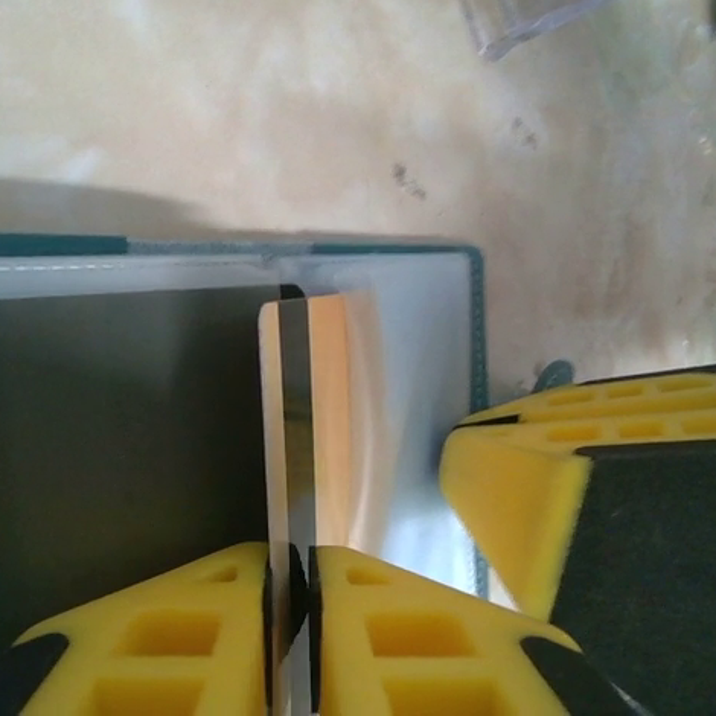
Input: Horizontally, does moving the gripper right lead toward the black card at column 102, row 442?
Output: no
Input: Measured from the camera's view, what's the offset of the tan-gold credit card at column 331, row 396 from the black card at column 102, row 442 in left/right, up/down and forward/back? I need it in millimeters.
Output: right by 36, up by 5, forward by 28
